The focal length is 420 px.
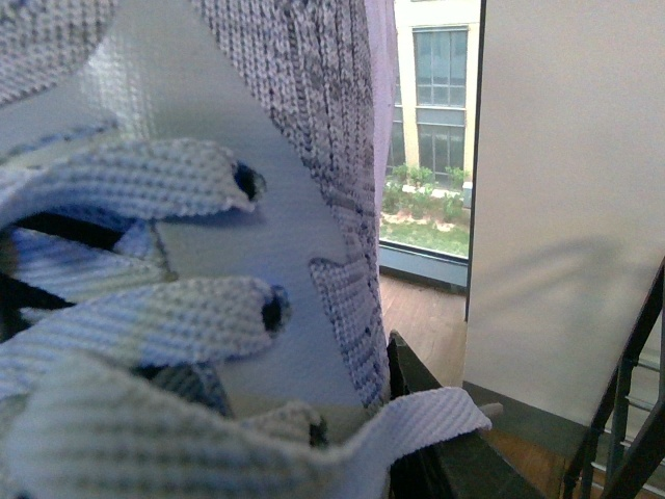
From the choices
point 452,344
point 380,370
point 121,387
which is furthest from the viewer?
point 452,344

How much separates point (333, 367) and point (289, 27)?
55 mm

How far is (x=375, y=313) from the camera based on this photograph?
7.8 cm

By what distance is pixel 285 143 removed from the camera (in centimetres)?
6.6

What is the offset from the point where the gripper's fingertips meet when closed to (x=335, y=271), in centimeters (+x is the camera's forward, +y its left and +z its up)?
(-3.3, 0.8, 1.9)

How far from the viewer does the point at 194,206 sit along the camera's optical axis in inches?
2.31

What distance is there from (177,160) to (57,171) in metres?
0.016

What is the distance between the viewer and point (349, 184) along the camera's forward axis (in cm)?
7.4

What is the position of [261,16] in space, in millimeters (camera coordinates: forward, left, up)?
(64, 11, 38)

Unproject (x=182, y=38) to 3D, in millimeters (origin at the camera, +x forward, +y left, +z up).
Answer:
(60, 22, 31)

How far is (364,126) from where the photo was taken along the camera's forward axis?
79 mm

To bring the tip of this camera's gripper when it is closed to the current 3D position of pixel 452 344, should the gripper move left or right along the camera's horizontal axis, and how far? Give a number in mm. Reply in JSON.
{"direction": "right", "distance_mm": 238}

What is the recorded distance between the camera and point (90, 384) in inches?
2.01

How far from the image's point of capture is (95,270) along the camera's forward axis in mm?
60

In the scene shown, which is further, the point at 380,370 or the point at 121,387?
the point at 380,370

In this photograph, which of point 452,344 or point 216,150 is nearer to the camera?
point 216,150

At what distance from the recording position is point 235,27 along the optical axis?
63mm

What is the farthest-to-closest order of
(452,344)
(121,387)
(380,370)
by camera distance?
(452,344) > (380,370) > (121,387)

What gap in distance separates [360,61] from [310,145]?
2.2 cm

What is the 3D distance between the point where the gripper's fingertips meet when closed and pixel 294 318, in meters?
0.042

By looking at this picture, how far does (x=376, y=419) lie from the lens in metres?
0.064

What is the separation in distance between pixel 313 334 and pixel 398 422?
20 mm

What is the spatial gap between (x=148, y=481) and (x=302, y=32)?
68mm

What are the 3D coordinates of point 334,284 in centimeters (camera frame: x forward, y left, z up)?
(6.8, 0.0, -0.5)

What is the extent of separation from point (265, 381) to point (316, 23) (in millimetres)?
59
